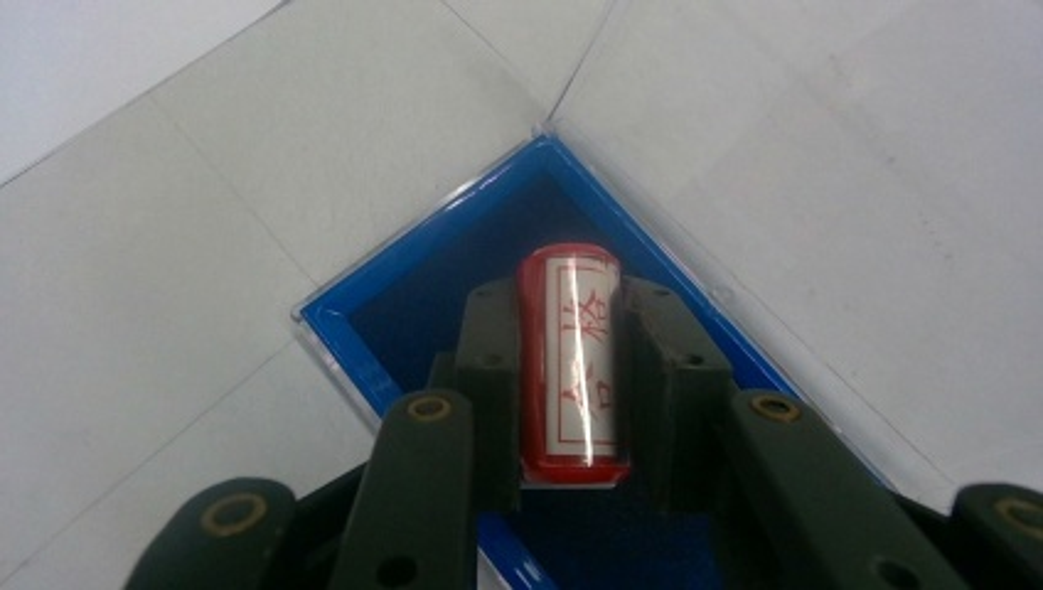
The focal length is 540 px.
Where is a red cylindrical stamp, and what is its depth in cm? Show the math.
Location: (569, 271)
Edges: (568, 244), (574, 482)
Apparent size = sqrt((574 - 568)**2 + (482 - 244)**2) = 238 px
Actual size ~ 4.0 cm
Depth = focal length * actual size / apparent size = 540 * 4.0 / 238 = 9.1 cm
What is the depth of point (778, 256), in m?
0.16
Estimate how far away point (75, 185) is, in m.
0.15
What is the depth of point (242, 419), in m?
0.14
